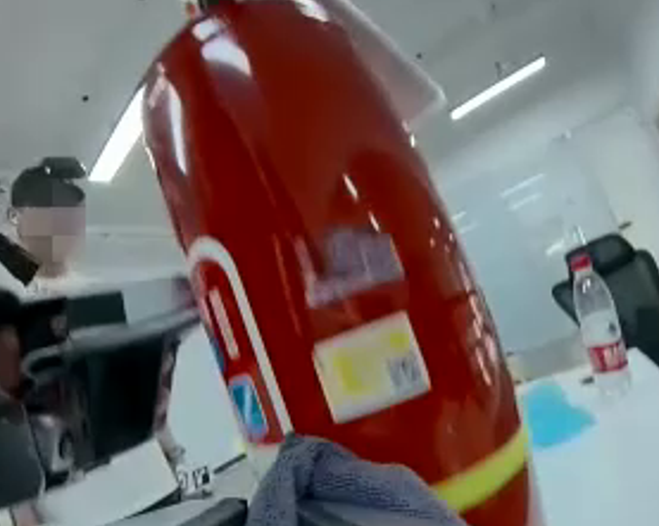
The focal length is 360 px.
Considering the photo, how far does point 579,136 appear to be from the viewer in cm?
449.3

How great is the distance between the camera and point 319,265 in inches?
4.60

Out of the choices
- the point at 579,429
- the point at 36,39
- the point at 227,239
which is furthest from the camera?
the point at 36,39

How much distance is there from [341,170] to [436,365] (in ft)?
0.240

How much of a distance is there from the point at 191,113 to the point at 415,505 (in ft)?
0.539

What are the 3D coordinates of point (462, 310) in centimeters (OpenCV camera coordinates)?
(4.8, 1.6, 12.8)

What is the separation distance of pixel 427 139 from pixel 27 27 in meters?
5.112

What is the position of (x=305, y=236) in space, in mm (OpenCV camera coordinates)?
(-8, -9, 120)

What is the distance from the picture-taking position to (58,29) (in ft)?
6.778

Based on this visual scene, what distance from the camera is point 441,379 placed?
11.5cm

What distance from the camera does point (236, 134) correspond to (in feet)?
0.426

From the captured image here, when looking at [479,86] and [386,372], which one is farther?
[479,86]

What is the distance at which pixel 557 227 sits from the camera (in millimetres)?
4635

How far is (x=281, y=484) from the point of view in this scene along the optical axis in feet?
0.299

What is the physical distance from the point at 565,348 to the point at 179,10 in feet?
18.191

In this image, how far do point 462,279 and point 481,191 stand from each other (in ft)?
18.433

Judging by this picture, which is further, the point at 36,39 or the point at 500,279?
the point at 500,279

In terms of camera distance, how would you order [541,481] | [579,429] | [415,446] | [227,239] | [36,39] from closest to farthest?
[415,446] < [227,239] < [541,481] < [579,429] < [36,39]

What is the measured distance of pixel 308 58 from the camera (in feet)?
0.457

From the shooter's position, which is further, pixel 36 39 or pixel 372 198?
pixel 36 39

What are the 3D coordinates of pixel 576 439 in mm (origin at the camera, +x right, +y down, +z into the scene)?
(363, 234, 436)

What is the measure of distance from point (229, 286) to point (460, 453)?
0.329ft

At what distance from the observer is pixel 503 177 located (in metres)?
5.058
